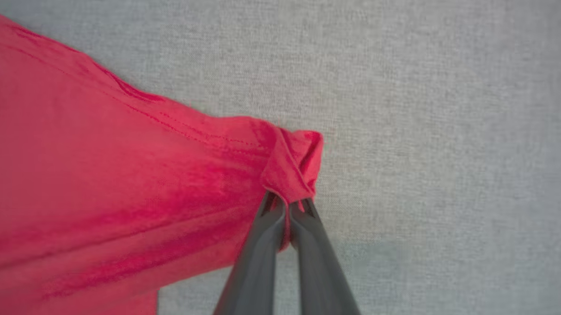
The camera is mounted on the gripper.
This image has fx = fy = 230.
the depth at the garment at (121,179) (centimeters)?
Approximately 13.2 cm.
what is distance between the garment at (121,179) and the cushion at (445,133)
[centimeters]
Approximately 20.2 cm.
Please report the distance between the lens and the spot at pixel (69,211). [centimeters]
Approximately 13.1 cm.
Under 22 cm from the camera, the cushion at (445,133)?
Yes.
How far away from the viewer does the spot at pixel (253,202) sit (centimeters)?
Approximately 13.1 cm.
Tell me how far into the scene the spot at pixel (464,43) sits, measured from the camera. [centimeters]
Approximately 14.6 cm.
